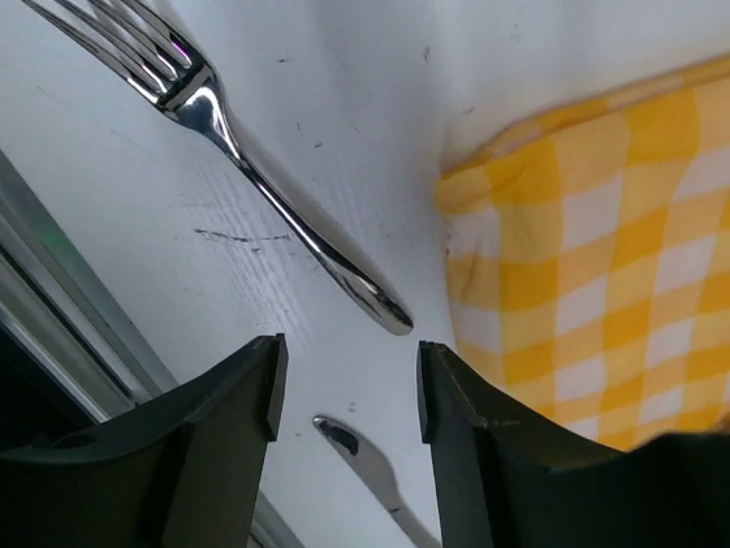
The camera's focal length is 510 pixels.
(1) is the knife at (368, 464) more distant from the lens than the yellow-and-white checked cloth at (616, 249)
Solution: Yes
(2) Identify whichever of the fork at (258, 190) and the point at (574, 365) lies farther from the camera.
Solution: point at (574, 365)
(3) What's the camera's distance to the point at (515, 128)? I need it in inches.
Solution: 7.5
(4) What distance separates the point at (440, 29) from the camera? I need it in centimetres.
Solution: 17.4
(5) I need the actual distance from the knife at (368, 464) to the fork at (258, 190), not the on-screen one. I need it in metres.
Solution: 0.196
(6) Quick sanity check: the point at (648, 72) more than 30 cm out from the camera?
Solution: No
